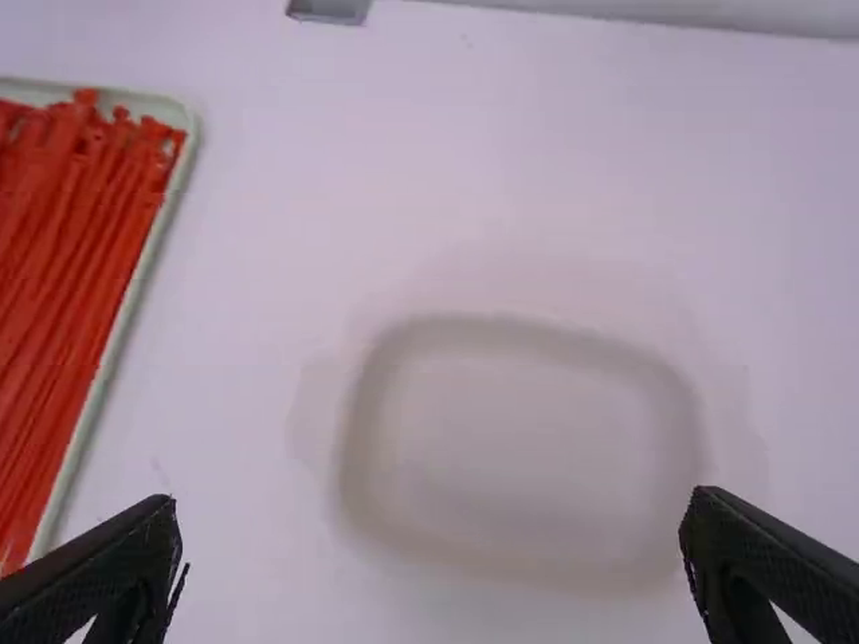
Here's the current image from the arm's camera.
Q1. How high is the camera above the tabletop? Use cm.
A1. 30.7

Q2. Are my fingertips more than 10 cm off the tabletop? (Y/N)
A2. Y

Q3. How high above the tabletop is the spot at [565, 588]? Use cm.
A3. 0.0

